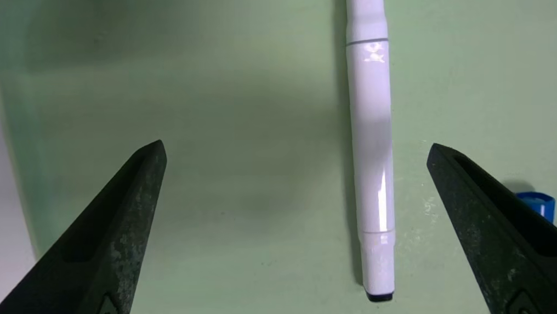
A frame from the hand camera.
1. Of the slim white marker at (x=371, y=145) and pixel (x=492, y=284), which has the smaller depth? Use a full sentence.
In the depth comparison of the slim white marker at (x=371, y=145) and pixel (x=492, y=284), the closer one is pixel (x=492, y=284).
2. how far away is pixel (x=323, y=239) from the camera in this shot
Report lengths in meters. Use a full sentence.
From the lens, pixel (x=323, y=239) is about 0.173 meters away.
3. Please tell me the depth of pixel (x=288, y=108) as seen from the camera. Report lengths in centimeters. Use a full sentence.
In camera coordinates, pixel (x=288, y=108) has a depth of 16.1 centimeters.
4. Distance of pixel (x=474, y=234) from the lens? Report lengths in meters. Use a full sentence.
Pixel (x=474, y=234) is at a depth of 0.097 meters.
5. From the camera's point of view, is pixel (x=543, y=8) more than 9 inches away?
no
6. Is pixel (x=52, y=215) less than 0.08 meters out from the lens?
no
